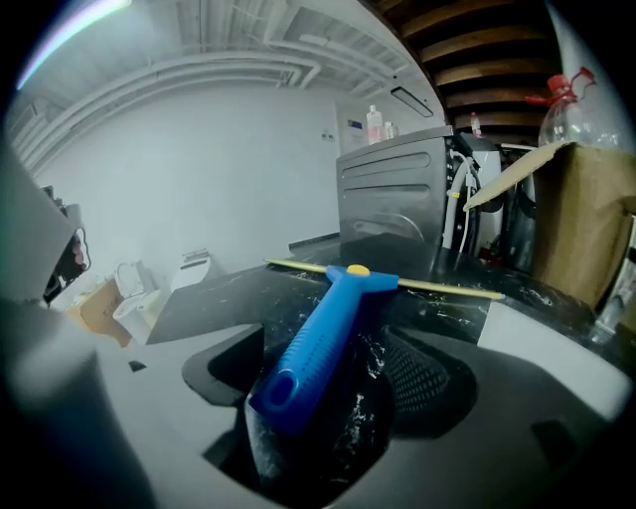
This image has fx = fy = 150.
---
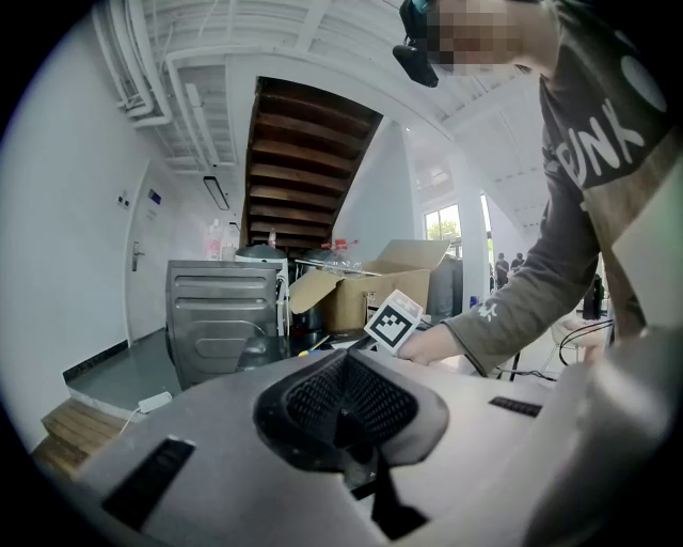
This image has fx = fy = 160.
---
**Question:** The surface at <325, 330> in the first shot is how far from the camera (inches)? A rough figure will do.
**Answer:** Its depth is about 3 inches.

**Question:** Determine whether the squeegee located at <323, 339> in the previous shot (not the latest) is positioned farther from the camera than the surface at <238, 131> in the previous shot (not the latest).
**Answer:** No.

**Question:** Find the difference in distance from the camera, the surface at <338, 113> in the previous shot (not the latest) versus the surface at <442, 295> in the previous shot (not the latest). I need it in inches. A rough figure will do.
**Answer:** The surface at <338, 113> in the previous shot (not the latest) is farther by 63 inches.

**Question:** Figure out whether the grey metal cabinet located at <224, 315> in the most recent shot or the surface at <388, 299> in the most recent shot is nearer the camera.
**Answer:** Looks like the surface at <388, 299> in the most recent shot.

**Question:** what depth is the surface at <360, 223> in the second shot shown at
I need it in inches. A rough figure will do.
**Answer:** Its depth is about 78 inches.

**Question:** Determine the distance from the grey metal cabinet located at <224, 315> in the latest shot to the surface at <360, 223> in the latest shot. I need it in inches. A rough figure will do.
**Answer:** Just about 69 inches.

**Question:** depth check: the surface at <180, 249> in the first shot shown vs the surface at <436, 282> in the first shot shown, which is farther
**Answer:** The surface at <180, 249> in the first shot shown lies farther out.

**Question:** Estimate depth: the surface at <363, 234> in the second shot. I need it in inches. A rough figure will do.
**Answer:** Looks like 76 inches.

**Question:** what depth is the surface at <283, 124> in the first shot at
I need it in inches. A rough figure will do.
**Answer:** It's roughly 58 inches from the lens.

